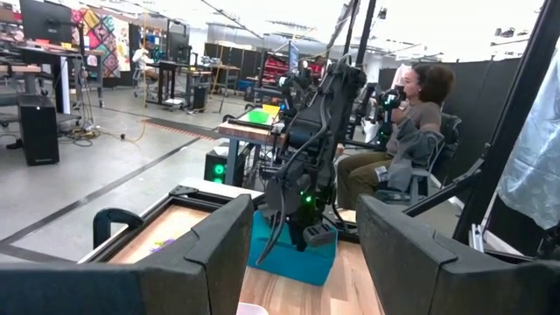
1. Depth of the surface at <493, 160> from the viewer? Reply in plain English.
Approximately 0.60 m.
2. What distance is there between the surface at <493, 160> and the surface at <195, 151>? Reply in plain English.
About 3.51 m.
3. Tell me whether the surface at <174, 71> is closer to the camera than the surface at <195, 151>.
No.
4. Give me the depth of the surface at <83, 177>. Reply in plain English.
It's 2.61 m away.
5. How distant is the surface at <83, 177> from the surface at <174, 71>? Reply in plain English.
The distance is about 3.38 m.
6. What's the z-distance of the surface at <59, 180> from the camera? Reply in plain English.
2.48 m or so.
7. What's the camera's distance to the surface at <344, 166>? Reply in plain English.
That's 2.06 m.
